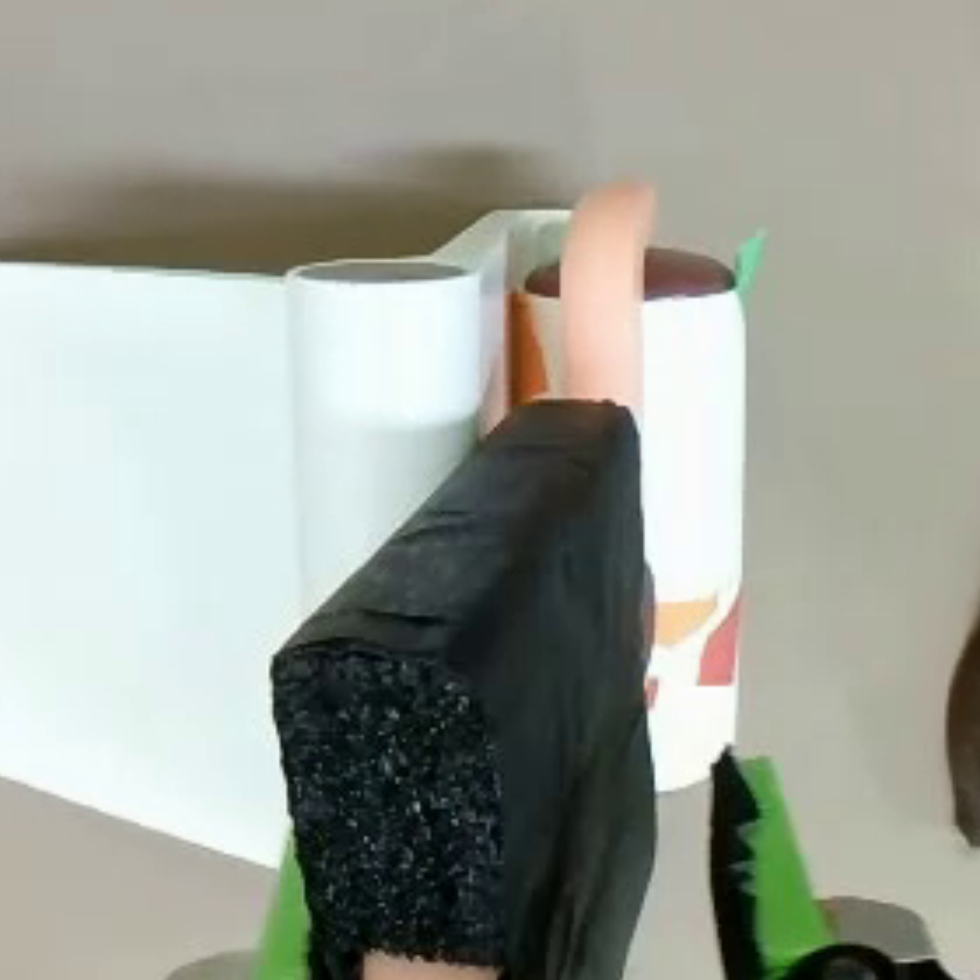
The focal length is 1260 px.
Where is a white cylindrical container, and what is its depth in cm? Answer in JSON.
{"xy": [390, 330], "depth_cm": 15.6}
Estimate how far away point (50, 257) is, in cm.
22.0
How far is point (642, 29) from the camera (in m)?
0.261
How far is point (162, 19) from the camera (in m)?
0.216
